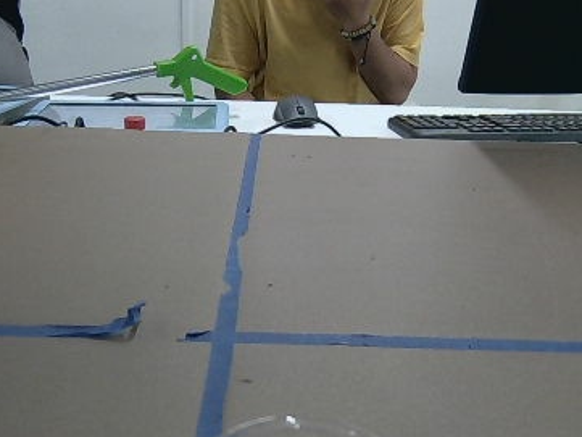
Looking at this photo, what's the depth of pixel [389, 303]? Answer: 38.8 centimetres.
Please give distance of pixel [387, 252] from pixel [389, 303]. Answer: 7.1 centimetres.
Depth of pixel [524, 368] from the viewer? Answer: 33.4 centimetres.
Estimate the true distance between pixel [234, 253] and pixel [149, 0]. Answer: 225.6 centimetres.
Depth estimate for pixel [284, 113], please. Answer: 122.9 centimetres.
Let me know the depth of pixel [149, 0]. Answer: 252.1 centimetres.
